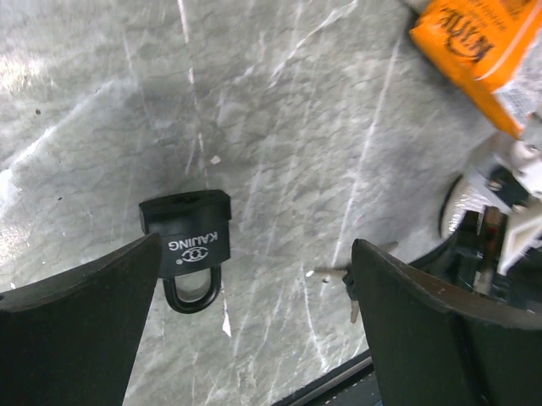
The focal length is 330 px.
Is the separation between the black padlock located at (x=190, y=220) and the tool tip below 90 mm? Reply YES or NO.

YES.

